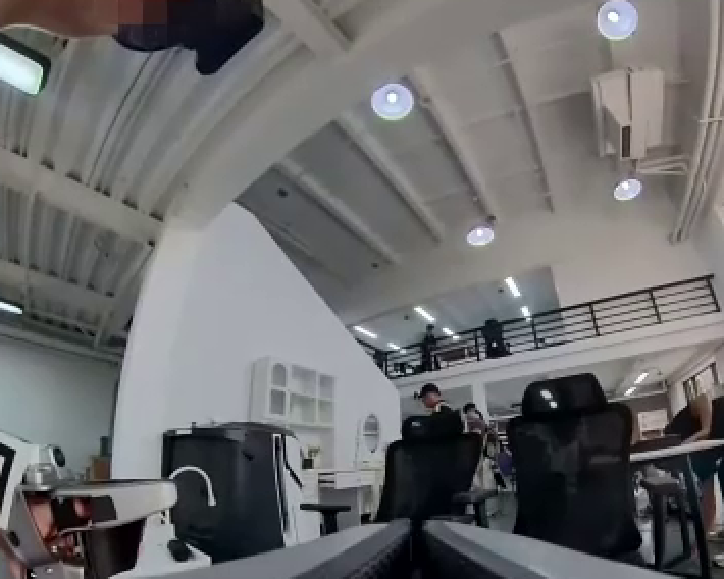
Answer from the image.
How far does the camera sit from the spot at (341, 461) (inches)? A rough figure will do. 134
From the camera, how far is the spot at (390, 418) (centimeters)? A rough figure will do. 458
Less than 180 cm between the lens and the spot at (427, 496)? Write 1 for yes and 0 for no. 1
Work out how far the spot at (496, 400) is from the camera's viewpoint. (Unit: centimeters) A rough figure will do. 632
